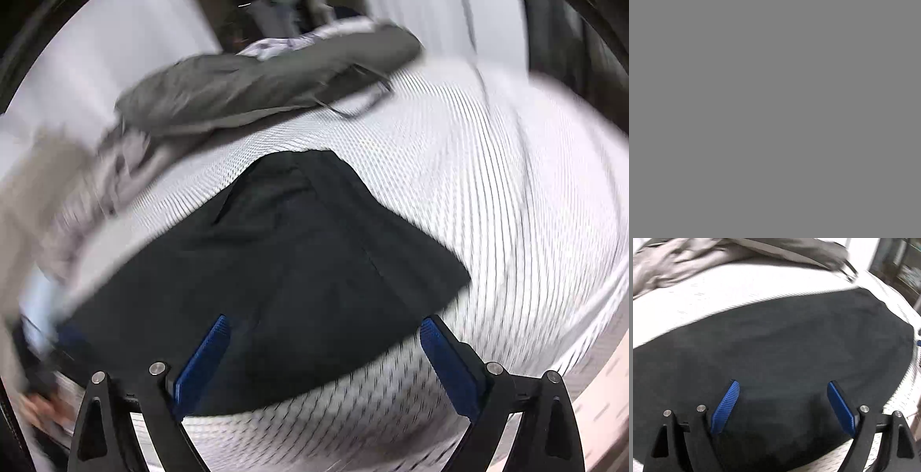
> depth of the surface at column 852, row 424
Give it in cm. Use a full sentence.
From the viewpoint of this photo, the surface at column 852, row 424 is 6.5cm away.
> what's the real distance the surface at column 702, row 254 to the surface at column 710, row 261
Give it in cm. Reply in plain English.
Straight-line distance, the surface at column 702, row 254 to the surface at column 710, row 261: 6.2cm.
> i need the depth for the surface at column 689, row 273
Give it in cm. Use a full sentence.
From the look of it, the surface at column 689, row 273 is 39.2cm from the camera.
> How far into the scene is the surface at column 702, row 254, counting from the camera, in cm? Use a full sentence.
Along the camera's viewing axis, the surface at column 702, row 254 is 38.8cm out.
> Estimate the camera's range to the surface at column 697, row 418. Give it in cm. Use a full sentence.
Measured from the camera, the surface at column 697, row 418 is 6.7cm away.
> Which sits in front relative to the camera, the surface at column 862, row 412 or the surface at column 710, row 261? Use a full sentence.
Comparing the surface at column 862, row 412 with the surface at column 710, row 261, the nearer to the camera is the surface at column 862, row 412.
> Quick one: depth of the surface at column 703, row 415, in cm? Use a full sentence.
In this image, the depth of the surface at column 703, row 415 is roughly 7.1cm.
